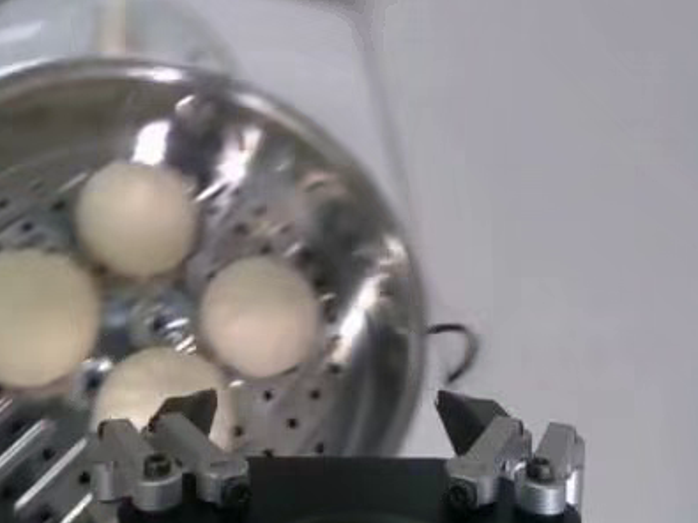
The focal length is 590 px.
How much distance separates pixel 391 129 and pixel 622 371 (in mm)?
438

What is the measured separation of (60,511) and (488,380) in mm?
382

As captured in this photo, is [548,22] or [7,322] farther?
[548,22]

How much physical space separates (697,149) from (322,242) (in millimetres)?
245

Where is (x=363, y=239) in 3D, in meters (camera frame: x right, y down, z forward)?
(0.008, -0.014, 0.377)

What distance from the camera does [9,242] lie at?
0.340 m

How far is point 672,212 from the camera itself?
0.399 m

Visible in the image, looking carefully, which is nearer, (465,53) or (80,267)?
(80,267)

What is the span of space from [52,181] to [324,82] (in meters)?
0.459

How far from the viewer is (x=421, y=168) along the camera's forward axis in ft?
2.270

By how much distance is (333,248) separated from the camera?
398 millimetres

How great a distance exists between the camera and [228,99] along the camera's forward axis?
38.7 cm

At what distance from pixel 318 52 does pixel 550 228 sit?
436mm

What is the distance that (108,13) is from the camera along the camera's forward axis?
668 mm

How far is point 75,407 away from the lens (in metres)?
0.311

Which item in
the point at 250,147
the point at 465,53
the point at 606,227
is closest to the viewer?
the point at 250,147

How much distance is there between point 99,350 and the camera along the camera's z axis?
1.084 ft

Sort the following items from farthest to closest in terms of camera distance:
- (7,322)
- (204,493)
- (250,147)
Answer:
(250,147) > (7,322) > (204,493)

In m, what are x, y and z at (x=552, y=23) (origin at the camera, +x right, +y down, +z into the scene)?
(0.171, -0.201, 0.511)

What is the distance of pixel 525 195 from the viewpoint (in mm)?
528

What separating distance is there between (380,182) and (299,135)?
0.325 m

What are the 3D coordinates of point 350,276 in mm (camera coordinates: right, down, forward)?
(0, 10, 385)

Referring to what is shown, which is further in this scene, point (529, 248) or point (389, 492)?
point (529, 248)
